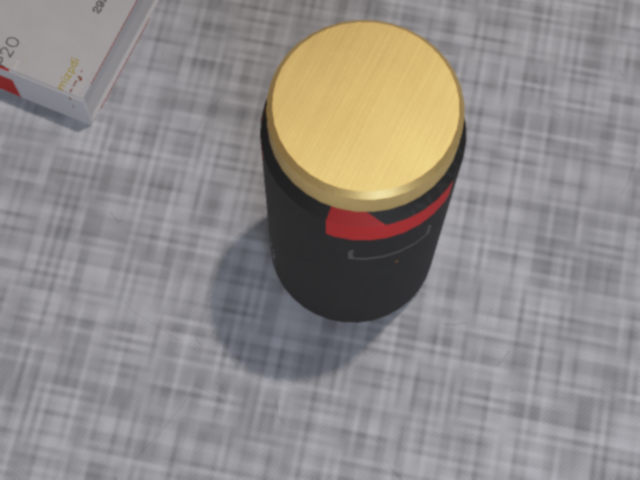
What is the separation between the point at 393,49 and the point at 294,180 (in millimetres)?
55

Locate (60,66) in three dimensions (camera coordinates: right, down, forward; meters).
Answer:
(-0.114, -0.076, 0.535)

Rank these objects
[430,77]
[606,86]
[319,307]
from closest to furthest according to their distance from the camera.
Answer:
1. [430,77]
2. [319,307]
3. [606,86]

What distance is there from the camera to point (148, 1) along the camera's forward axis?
0.57 meters

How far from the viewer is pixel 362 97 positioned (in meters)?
0.40

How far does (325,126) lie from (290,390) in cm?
15.6

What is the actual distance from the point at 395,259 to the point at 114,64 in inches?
7.37

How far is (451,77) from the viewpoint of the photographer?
40.3 centimetres

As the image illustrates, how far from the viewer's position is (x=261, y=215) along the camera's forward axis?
541mm

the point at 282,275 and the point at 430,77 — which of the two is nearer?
the point at 430,77

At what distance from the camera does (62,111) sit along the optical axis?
0.55 m

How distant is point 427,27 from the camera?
573 mm

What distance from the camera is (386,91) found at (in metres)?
0.40

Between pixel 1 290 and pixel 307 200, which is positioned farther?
pixel 1 290

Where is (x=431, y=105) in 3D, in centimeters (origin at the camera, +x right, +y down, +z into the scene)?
(3.7, -4.4, 39.9)

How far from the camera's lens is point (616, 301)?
52.9cm

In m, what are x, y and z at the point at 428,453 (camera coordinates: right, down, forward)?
(0.045, 0.089, 0.506)

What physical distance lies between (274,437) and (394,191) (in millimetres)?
159

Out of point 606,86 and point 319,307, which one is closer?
point 319,307

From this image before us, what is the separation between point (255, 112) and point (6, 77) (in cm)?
11.2

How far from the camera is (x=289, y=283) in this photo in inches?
19.93

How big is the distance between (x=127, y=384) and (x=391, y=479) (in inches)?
4.65

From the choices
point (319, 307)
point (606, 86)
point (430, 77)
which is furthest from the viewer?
point (606, 86)
